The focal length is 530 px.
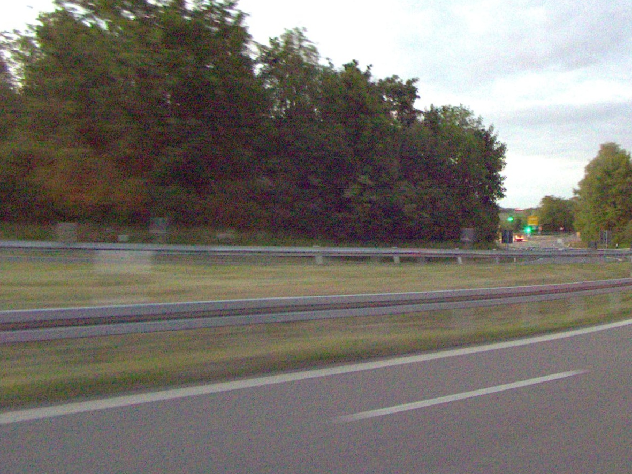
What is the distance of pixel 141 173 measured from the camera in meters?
30.6

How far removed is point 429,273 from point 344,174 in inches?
690

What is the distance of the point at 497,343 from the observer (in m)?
8.03

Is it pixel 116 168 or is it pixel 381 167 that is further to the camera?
pixel 381 167

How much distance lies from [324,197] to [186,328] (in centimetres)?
2691

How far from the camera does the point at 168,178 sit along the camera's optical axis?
31.9 meters

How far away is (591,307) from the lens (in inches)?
562

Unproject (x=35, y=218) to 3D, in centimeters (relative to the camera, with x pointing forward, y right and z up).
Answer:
(2864, -1386, 88)

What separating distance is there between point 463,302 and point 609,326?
3581 mm

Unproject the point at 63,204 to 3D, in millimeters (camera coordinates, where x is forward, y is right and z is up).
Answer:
(28433, -12461, 1587)

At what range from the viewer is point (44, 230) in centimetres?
2775

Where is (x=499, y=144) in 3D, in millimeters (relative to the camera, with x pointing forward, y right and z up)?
(48277, 17433, 8495)

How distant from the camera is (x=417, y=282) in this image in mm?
13628

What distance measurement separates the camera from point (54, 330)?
5.68m

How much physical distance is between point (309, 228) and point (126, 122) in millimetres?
11009

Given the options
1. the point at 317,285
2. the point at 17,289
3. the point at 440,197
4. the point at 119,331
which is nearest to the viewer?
the point at 119,331

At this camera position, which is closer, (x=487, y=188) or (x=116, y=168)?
(x=116, y=168)

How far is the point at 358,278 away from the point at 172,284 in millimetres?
4980

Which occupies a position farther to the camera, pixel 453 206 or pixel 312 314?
pixel 453 206

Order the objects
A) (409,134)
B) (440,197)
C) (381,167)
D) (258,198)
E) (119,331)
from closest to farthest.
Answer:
(119,331), (258,198), (381,167), (440,197), (409,134)

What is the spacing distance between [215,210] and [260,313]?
2377 centimetres

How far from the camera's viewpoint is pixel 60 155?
28.6 metres

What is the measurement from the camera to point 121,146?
3041 centimetres
